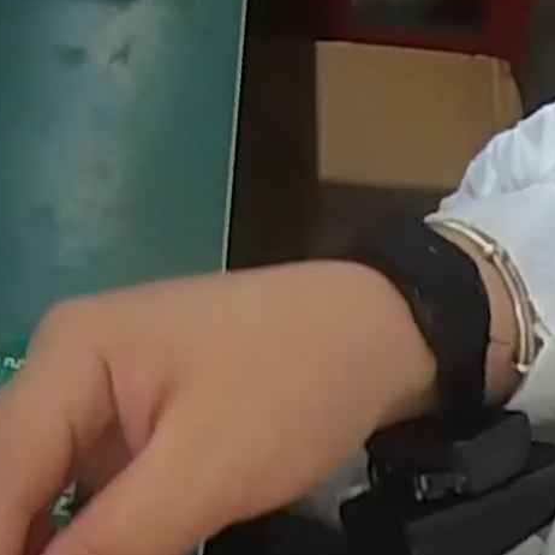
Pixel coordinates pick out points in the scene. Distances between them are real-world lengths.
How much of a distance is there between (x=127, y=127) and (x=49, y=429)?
0.265 m

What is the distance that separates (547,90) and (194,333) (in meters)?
1.520

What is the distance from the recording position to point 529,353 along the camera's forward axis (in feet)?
0.925

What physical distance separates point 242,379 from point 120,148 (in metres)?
0.251

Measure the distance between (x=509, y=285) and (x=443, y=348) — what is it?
1.39 inches

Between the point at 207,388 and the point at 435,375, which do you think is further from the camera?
the point at 435,375

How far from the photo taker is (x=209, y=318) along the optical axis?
24.0 cm

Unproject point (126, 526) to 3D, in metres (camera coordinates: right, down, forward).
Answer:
(-0.034, 0.056, 0.218)

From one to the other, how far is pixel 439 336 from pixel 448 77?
84.9 centimetres

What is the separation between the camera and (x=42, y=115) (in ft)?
1.530

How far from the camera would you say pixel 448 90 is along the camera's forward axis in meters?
1.070

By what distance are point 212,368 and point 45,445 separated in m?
0.043

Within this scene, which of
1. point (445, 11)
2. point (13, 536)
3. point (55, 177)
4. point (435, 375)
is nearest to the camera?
point (13, 536)

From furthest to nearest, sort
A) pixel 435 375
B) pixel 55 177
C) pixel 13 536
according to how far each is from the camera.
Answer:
pixel 55 177, pixel 435 375, pixel 13 536

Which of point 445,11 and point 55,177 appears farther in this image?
point 445,11

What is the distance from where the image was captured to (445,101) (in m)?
1.076

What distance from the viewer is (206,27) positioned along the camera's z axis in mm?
534

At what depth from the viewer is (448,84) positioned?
1.068 m

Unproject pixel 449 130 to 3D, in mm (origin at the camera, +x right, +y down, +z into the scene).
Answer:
(193, -166, 1084)

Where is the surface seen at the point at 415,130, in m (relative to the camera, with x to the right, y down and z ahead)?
(0.154, -0.167, 1.086)

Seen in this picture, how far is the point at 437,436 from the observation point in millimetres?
265

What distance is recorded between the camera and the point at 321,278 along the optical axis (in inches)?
10.14
